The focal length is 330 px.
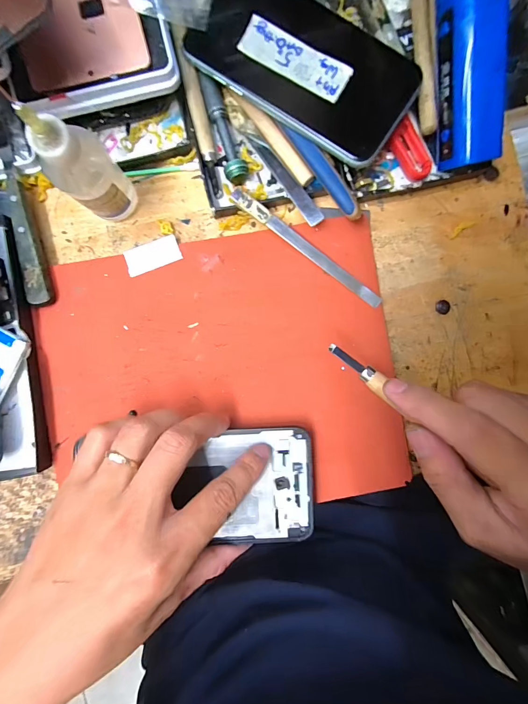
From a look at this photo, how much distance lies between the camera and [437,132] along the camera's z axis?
0.23 meters

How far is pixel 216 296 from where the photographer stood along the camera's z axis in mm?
246

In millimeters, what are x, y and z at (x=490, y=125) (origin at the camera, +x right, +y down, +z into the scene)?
(146, -146, 215)

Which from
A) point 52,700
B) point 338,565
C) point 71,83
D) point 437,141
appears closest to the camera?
point 52,700

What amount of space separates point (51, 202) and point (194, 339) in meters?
0.15

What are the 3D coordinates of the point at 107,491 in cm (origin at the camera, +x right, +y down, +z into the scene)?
(-8.3, 7.4, 17.8)

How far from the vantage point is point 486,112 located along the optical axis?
0.697 feet

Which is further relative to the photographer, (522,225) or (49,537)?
(522,225)

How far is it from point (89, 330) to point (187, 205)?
117 millimetres

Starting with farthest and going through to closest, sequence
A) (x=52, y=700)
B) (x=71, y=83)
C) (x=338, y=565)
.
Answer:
(x=338, y=565)
(x=71, y=83)
(x=52, y=700)

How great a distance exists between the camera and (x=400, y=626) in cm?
27.6

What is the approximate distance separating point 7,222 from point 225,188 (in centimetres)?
15.0

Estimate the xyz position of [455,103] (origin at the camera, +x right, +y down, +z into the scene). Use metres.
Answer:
(0.123, -0.160, 0.215)

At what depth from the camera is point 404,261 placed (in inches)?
10.01

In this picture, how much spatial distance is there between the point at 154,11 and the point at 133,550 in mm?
298

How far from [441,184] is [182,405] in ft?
0.83

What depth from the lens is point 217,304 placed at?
0.807 ft

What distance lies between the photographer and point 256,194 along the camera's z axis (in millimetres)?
246

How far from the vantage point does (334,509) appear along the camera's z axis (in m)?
0.37

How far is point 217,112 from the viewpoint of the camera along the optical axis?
23.2 centimetres

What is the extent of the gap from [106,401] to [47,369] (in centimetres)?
4.8

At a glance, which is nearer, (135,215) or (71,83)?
(71,83)

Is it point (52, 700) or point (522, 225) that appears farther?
point (522, 225)
